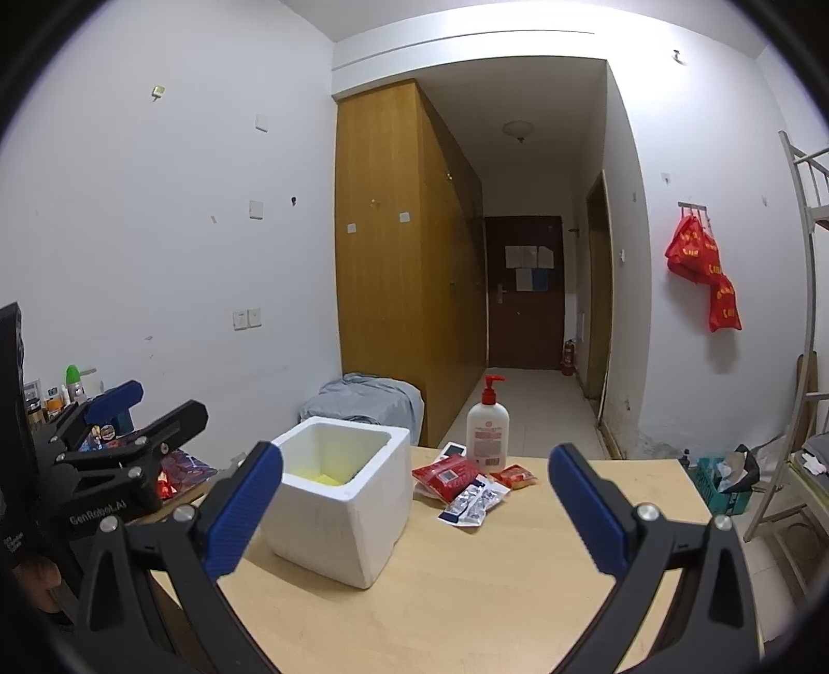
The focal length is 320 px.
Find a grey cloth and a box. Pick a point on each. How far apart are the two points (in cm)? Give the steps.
Grey cloth: pixel (358, 396), depth ≈ 176.8 cm
Box: pixel (341, 532), depth ≈ 30.2 cm
Gap in the image plane ≈ 24.7 cm
Depth gap = 176.8 − 30.2 = 146.6 cm
Straight-line distance = √(gap in the image plane² + depth gap²) = √(24.7² + 146.6²) = 148.7 cm
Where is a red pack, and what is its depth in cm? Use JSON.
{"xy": [450, 476], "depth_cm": 51.9}
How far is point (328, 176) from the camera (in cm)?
180.7
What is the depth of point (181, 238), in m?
0.950
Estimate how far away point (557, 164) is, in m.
2.953
